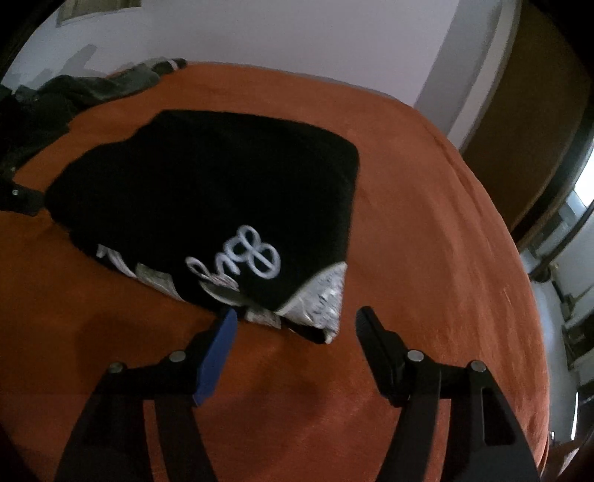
**Question:** Please report the distance between the lens and the orange bedspread at x=426, y=222. Measure in cm.
**Answer:** Roughly 25.4 centimeters

**Question:** How far does the spot at pixel x=212, y=99 sit from the orange bedspread at x=426, y=222 in cm?
**Answer:** Roughly 43.9 centimeters

**Question:** I need to know: is the spot at pixel x=382, y=256 over 40 centimeters from the camera? (yes/no)
**Answer:** No

**Question:** For the spot at pixel x=141, y=104 and the spot at pixel x=215, y=362, which is farther from the camera?
**Answer:** The spot at pixel x=141, y=104

**Question:** Checking: how far is the spot at pixel x=212, y=99 from my camera right now in cm?
**Answer:** Roughly 36.4 centimeters

